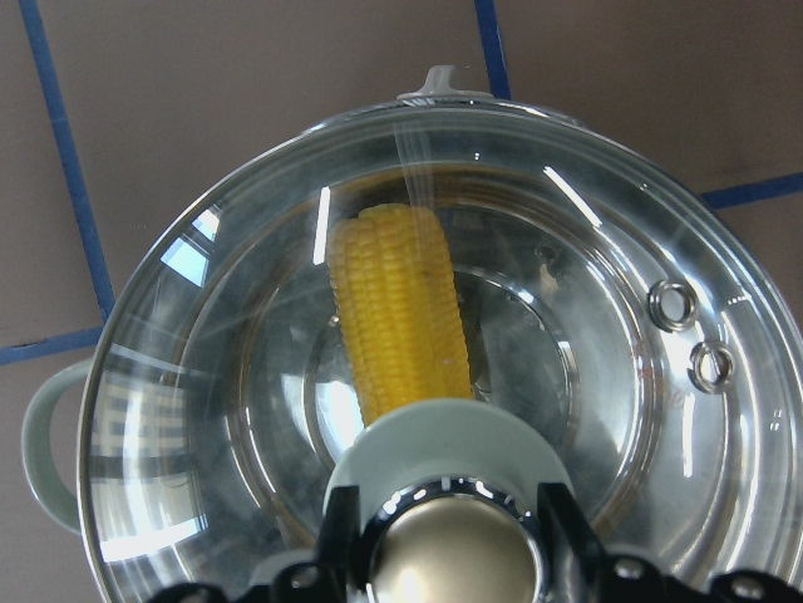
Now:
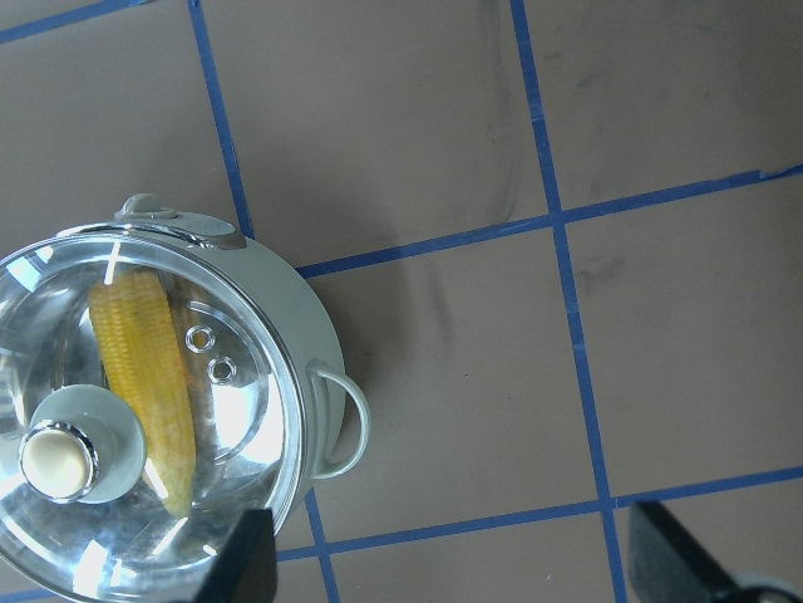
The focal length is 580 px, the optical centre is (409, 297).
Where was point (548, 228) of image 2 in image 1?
out of view
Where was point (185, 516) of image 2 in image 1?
out of view
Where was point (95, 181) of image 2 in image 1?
[281, 90]
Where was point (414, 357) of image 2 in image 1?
hidden
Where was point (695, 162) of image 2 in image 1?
out of view
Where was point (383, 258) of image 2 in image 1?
[721, 202]
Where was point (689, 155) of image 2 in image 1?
out of view
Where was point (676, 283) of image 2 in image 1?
out of view
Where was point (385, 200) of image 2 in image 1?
[729, 115]
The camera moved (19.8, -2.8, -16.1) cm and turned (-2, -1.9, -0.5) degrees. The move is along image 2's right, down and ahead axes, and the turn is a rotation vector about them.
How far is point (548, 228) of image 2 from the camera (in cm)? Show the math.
Same point in image 1: out of view, so can't triangulate
Depth by eye ≈ 44.9 cm
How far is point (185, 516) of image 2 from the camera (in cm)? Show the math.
Same point in image 1: out of view, so can't triangulate
Depth by eye ≈ 41.1 cm
